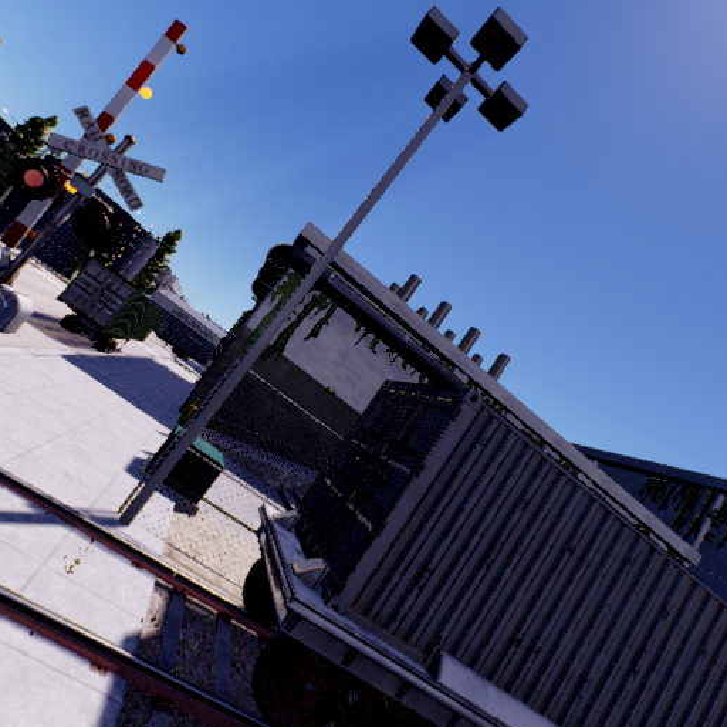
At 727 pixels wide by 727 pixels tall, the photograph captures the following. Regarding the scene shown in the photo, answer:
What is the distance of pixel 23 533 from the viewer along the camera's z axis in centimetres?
485

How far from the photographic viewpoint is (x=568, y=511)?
17.7 feet

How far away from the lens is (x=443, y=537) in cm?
490

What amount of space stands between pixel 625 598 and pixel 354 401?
58.9ft

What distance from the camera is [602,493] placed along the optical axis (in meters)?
27.9

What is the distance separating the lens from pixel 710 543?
2964 centimetres

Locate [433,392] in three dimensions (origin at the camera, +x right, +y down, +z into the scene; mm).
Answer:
(839, 355, 5584)

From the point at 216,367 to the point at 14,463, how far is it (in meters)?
14.7

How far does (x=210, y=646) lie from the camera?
18.1 ft

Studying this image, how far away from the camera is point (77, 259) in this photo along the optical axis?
58.7 metres

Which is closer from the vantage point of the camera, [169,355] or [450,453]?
[450,453]

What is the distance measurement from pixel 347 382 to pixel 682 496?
85.9 ft

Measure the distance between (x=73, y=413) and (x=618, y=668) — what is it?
10.6m

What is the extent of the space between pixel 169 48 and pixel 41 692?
9.96 meters

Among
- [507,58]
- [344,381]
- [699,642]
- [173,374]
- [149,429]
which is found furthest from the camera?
[173,374]

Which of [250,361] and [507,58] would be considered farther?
[507,58]

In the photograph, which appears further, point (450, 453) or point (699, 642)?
point (699, 642)

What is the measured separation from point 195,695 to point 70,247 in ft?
223

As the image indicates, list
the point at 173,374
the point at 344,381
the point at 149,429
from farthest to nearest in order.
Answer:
the point at 173,374
the point at 344,381
the point at 149,429

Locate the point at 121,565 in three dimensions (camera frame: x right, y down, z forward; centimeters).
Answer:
(-308, 257, 561)

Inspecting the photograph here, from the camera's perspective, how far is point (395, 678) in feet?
15.2

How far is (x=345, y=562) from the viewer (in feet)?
15.7

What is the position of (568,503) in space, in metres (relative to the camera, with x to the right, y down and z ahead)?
(2.35, 1.61, 5.39)
